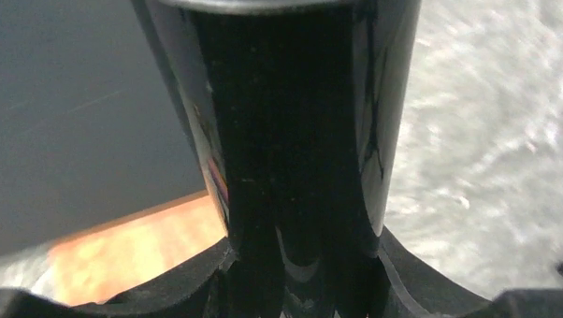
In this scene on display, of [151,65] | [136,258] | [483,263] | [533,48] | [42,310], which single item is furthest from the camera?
[136,258]

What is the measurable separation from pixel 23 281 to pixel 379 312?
0.49 meters

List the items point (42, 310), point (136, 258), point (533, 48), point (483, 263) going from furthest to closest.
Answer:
point (136, 258)
point (533, 48)
point (483, 263)
point (42, 310)

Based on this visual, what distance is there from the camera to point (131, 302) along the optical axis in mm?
71

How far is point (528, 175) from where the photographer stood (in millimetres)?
312

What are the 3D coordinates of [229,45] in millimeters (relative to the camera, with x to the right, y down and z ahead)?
(-6, -14, 52)

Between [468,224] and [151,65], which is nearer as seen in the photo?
[151,65]

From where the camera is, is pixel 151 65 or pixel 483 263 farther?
pixel 483 263

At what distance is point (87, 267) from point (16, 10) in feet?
0.87

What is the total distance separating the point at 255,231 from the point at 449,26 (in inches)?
13.78

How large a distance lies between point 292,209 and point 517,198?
30.6 cm

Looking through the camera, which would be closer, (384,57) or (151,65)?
(384,57)

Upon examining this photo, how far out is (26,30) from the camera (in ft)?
0.86

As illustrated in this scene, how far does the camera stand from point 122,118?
31.4 cm

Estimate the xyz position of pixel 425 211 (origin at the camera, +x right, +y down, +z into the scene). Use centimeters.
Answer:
(12.4, 4.5, 33.5)

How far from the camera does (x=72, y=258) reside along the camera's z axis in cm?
43.6

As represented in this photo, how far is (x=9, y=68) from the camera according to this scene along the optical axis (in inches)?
11.07

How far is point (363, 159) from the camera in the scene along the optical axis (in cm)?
7.0

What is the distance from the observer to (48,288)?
45.5 centimetres

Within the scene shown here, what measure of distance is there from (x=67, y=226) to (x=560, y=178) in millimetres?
446

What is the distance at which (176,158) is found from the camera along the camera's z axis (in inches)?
13.70

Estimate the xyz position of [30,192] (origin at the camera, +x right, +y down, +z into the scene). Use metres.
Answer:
(-0.212, 0.029, 0.371)

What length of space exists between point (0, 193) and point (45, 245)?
11.9 cm
